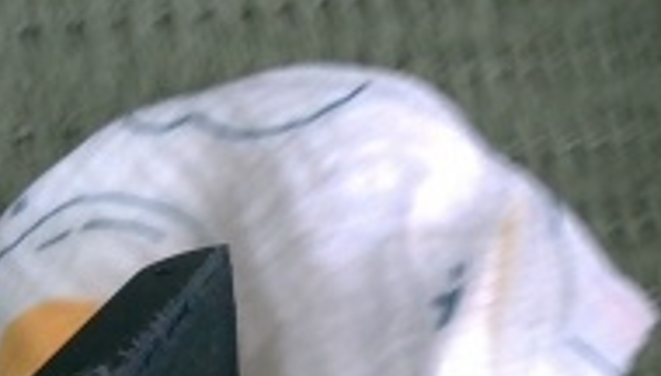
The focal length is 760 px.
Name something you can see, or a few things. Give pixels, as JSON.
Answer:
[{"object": "cloth", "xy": [391, 353]}]

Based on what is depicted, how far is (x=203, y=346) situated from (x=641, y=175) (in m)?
0.160

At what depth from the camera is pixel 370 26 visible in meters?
0.212

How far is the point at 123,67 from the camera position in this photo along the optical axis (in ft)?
0.647

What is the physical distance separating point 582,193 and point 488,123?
0.033 metres

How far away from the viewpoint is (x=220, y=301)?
0.315 ft

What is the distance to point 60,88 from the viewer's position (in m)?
0.193

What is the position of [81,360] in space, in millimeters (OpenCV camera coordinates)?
(-23, 16, 72)

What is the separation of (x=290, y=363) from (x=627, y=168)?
11.7 centimetres

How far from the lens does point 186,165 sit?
16.7 cm

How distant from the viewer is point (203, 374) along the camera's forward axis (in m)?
0.089

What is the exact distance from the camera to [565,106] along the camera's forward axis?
212mm

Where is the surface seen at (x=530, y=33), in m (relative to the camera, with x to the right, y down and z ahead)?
(0.058, -0.045, 0.218)

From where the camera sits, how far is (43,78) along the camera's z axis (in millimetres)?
193
